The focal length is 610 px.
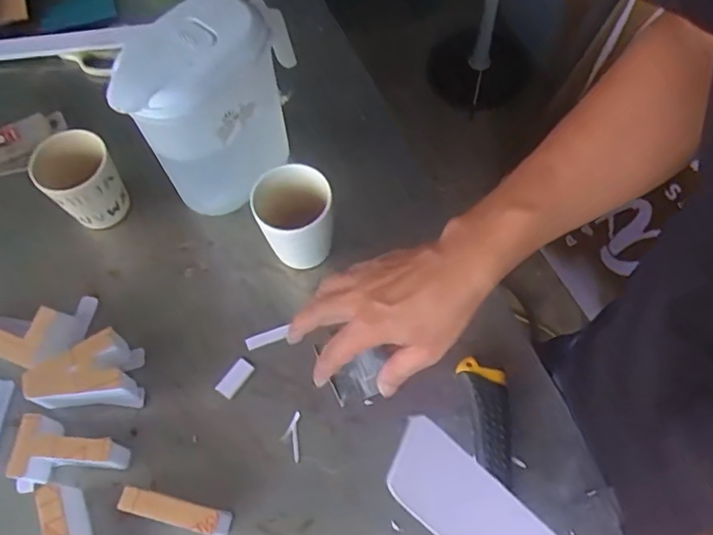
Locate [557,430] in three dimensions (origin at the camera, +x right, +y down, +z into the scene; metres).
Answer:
(0.180, 0.146, 0.542)

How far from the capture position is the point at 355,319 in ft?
1.45

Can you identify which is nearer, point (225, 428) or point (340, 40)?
point (225, 428)

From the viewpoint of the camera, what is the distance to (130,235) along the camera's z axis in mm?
668

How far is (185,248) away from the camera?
654 millimetres

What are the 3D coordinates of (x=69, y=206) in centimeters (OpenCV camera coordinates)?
(-29.3, -6.2, 61.9)

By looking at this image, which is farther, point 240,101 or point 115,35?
point 115,35

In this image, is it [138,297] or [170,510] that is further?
[138,297]

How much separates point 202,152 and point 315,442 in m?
0.28

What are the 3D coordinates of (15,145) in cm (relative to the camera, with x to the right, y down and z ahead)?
(-40.2, -14.4, 71.5)

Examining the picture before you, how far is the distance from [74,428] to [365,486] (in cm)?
27.9

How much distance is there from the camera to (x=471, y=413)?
543 mm

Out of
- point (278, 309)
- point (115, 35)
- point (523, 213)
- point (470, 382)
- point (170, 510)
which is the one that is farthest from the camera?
point (115, 35)

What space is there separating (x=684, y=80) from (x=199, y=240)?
1.553 ft

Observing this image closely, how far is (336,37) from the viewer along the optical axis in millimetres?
836

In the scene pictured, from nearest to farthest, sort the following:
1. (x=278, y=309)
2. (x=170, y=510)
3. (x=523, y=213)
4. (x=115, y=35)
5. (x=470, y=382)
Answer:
(x=523, y=213)
(x=170, y=510)
(x=470, y=382)
(x=278, y=309)
(x=115, y=35)

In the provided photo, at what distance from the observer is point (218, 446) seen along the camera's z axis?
1.810 feet

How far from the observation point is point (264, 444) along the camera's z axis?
1.813 feet

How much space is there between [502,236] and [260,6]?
0.34 meters

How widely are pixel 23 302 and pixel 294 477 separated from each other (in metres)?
0.34

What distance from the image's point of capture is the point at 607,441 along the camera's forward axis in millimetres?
443

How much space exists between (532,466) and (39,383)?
1.435 ft

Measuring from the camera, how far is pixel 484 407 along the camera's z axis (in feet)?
1.74
